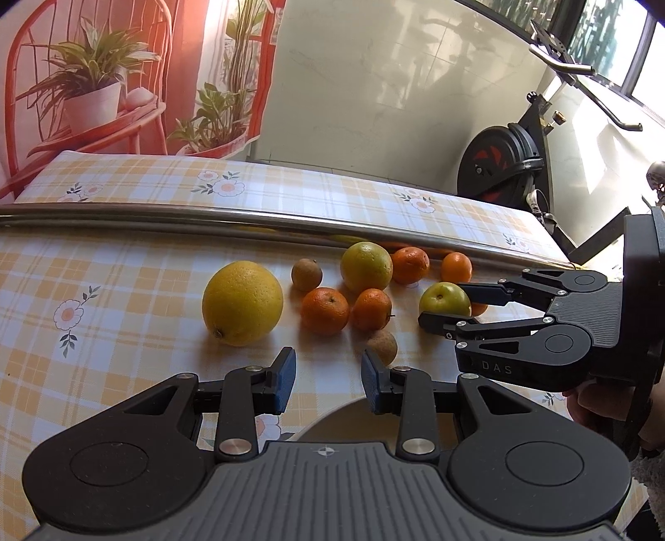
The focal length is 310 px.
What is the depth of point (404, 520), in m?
0.040
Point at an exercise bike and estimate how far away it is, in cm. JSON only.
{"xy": [511, 167], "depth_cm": 96.5}
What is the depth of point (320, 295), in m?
0.233
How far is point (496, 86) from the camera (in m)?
1.115
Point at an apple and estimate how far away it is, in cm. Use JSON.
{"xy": [445, 298], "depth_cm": 25.0}
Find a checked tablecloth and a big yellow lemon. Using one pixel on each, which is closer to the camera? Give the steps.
Checked tablecloth: at (125, 291), depth ≈ 22.3 cm
Big yellow lemon: at (242, 303), depth ≈ 19.0 cm
Compare the depths: 19.0 < 22.3
Closer: big yellow lemon
